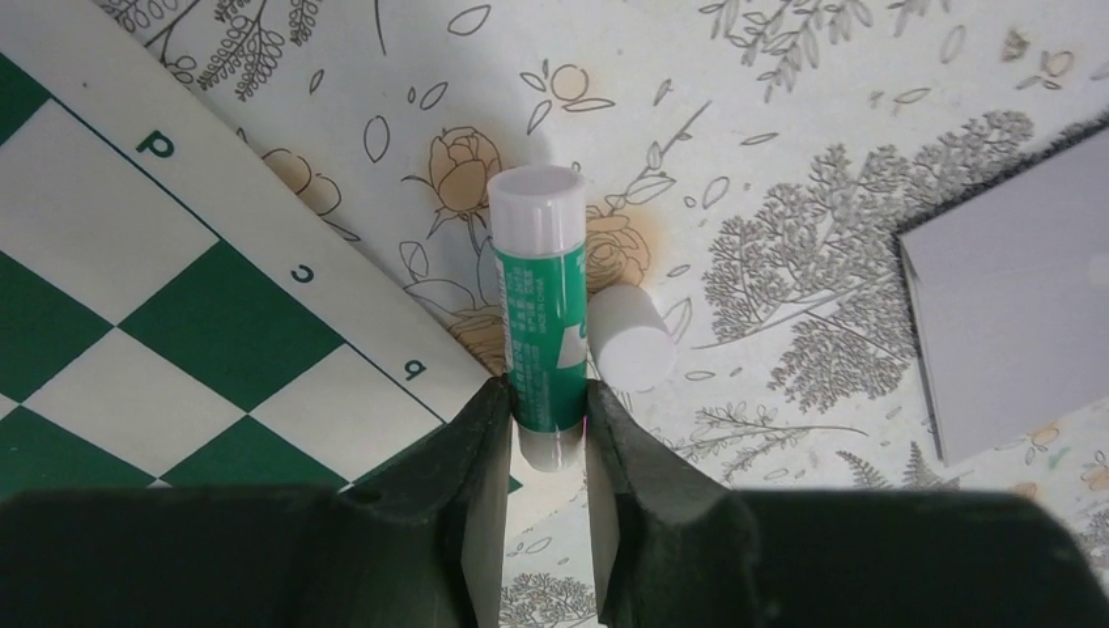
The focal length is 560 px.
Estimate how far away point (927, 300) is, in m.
0.161
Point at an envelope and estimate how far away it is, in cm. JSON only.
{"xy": [1006, 261], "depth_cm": 15.6}
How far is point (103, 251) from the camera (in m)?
0.123
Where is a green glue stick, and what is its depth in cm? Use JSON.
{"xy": [536, 192], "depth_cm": 10.5}
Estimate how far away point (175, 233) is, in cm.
12.3
